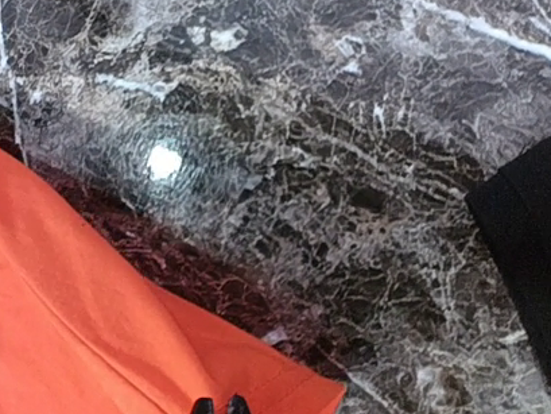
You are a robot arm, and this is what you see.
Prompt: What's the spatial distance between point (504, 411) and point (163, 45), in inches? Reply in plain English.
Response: Estimated: 8.5 inches.

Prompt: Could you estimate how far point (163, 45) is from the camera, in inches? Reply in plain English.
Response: Roughly 7.9 inches from the viewpoint.

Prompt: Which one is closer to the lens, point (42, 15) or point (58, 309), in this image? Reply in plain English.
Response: Point (58, 309), it seems.

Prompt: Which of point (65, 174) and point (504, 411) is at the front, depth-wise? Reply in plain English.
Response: Point (504, 411), by the look of it.

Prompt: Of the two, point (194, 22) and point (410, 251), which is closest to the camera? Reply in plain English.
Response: Point (410, 251) is the nearer one.

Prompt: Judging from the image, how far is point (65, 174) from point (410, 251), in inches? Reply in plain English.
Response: Around 6.3 inches, point to point.

